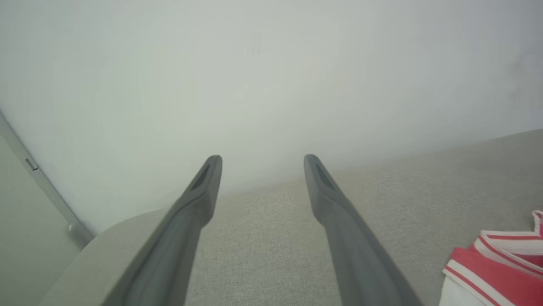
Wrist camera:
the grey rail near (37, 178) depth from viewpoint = 54 centimeters
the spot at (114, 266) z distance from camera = 31 centimeters
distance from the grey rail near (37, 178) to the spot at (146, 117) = 37 centimeters
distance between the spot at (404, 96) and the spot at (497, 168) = 28 centimeters
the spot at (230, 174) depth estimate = 61 centimeters
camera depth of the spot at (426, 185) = 33 centimeters
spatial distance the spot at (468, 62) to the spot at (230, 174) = 73 centimeters
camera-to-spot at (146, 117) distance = 52 centimeters
